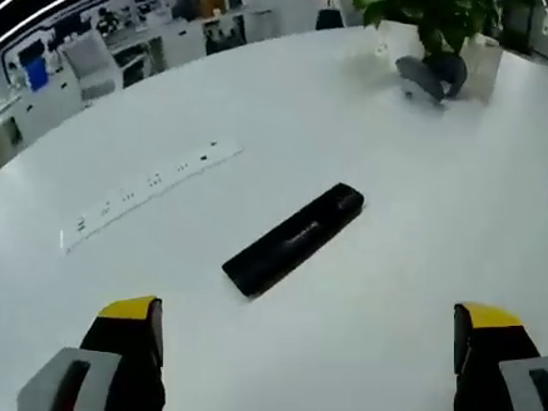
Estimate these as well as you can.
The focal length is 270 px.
Not the length, the width: how wide is the long black remote control at [282, 249]? Roughly is fine.
Answer:
~40 mm
Please tell me the depth of the long black remote control at [282, 249] as seen from the camera. Roughly is fine.
Answer:
~222 mm
